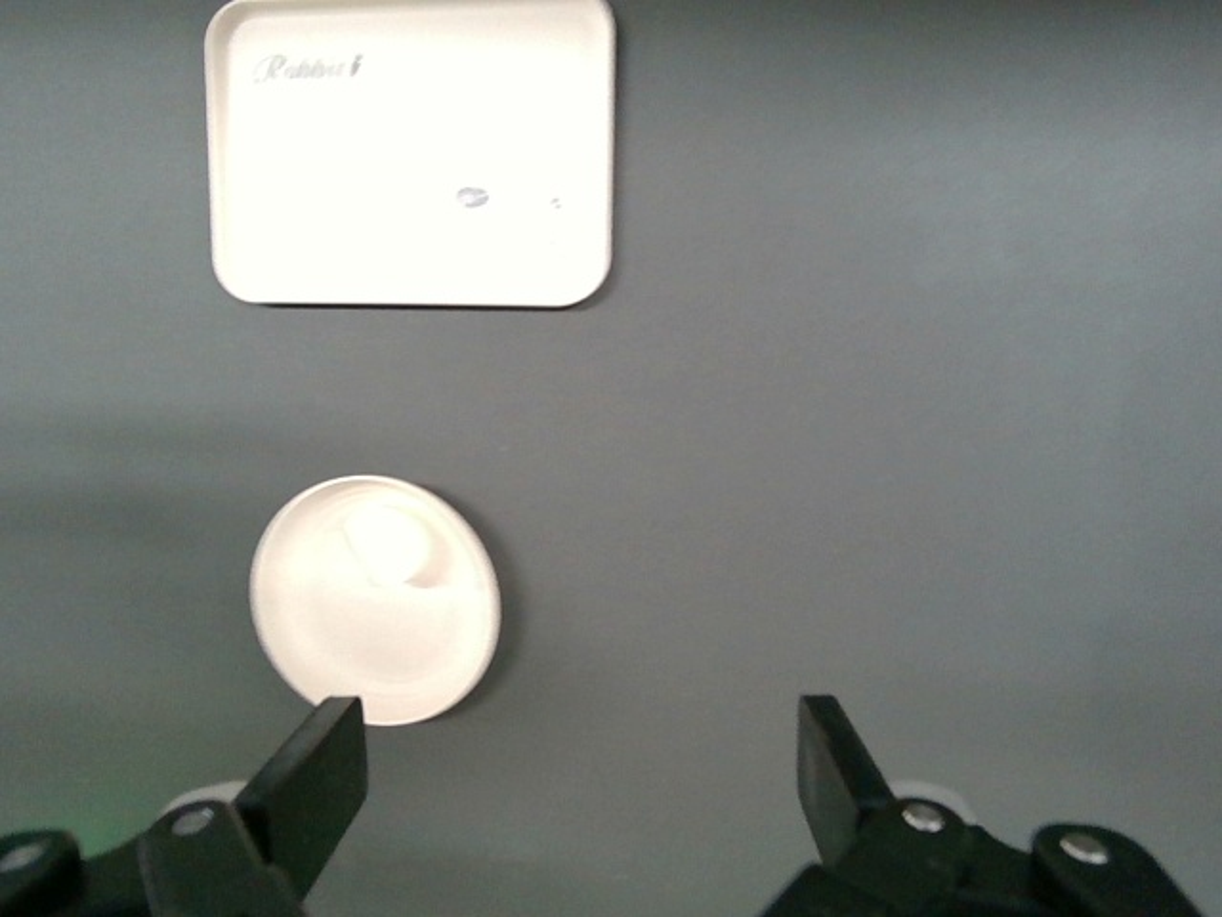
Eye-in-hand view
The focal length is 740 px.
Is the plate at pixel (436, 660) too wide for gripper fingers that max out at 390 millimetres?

No.

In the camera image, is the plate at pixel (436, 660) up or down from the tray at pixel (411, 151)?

Down.

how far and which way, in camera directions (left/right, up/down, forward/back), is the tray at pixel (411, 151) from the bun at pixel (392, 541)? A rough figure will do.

Right 23 millimetres; up 290 millimetres; back 33 millimetres.

